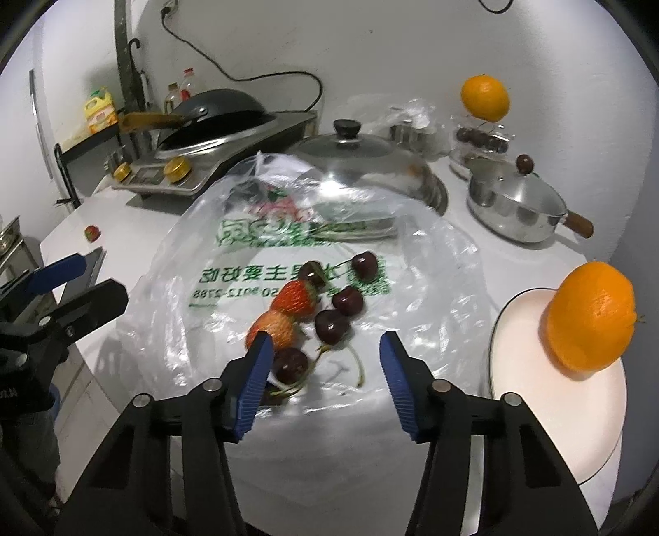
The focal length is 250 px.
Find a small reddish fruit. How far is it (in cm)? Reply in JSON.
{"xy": [296, 300], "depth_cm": 19.3}
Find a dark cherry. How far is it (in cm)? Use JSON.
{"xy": [349, 302], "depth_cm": 20.2}
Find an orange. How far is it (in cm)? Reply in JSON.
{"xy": [484, 95], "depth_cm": 28.6}
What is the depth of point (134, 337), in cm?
14.0
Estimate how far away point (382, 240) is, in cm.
28.1
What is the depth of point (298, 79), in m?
0.533
